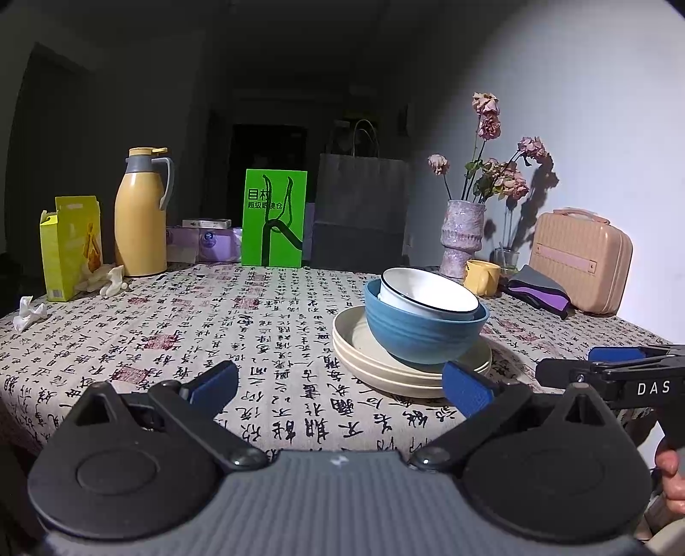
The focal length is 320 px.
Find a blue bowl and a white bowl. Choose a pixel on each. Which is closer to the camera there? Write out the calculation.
Blue bowl: pixel (415, 338), depth ~ 31.2 cm
White bowl: pixel (412, 286), depth ~ 40.8 cm
Compare the depths: 31.2 < 40.8
Closer to the camera: blue bowl
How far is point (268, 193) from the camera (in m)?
0.859
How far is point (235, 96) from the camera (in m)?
3.870
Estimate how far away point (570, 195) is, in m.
0.851
